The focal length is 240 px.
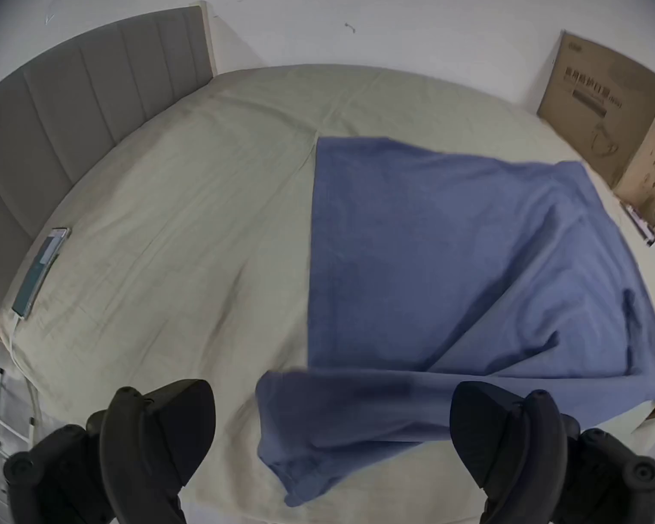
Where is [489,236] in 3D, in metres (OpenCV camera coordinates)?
(0.178, -0.030, 0.229)

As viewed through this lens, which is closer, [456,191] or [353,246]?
[353,246]

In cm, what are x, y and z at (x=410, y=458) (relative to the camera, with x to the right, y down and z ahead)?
(5.3, 12.7, 11.8)

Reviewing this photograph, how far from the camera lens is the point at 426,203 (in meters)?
0.25

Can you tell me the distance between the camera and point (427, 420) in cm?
12.9

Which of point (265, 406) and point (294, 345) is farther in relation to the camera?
point (294, 345)

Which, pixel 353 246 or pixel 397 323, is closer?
pixel 397 323

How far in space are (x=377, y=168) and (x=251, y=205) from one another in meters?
0.16

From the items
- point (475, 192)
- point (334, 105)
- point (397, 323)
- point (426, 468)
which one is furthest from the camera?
point (334, 105)

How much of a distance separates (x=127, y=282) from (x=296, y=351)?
0.618ft

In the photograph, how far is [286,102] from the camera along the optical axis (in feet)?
1.47

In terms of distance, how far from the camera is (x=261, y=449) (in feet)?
0.40

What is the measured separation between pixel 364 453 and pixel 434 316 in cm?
11.4

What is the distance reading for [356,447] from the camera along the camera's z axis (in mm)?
123

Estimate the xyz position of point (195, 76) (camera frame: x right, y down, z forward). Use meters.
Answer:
(-0.503, -0.709, 0.666)

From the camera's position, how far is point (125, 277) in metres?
0.20

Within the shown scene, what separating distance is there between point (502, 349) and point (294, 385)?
166 millimetres

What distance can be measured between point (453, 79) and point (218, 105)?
2.996 ft

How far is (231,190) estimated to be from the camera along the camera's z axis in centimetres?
26.6

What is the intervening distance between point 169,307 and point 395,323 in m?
0.18

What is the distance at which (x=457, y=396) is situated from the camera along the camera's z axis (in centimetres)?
8.2

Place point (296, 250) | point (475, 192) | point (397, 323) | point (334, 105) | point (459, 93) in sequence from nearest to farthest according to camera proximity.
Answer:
point (397, 323) < point (296, 250) < point (475, 192) < point (334, 105) < point (459, 93)

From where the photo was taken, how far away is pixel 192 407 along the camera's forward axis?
0.229ft
